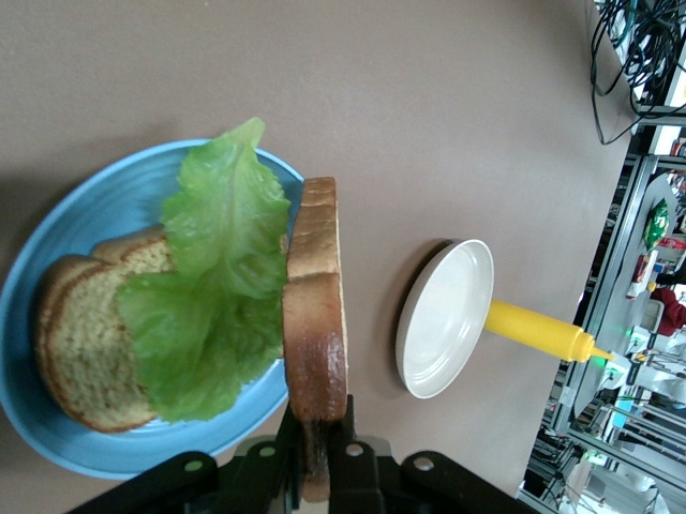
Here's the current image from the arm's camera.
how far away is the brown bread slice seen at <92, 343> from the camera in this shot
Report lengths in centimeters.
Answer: 20.4 cm.
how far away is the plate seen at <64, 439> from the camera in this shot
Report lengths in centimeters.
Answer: 21.1 cm.
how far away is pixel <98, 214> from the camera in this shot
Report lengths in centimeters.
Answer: 19.6 cm.
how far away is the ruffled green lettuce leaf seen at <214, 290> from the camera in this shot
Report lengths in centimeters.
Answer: 23.1 cm.
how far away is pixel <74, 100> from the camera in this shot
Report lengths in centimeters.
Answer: 18.6 cm.
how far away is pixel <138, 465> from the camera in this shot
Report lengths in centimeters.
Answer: 24.4 cm.
